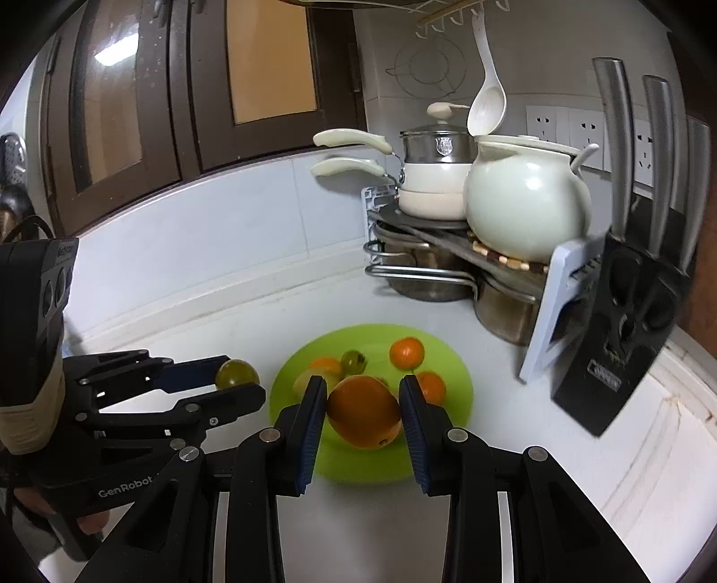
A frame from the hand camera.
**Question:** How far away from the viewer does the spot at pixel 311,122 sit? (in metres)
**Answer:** About 0.462 m.

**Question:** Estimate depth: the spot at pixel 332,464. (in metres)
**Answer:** About 0.215 m.

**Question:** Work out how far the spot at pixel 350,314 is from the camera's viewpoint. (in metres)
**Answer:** About 0.441 m.

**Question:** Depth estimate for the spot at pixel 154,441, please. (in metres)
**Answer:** About 0.077 m.

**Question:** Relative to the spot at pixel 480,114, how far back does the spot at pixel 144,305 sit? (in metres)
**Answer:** About 0.139 m.

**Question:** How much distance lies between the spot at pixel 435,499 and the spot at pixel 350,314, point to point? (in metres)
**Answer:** About 0.307 m.

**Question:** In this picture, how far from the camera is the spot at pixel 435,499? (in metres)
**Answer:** About 0.188 m.

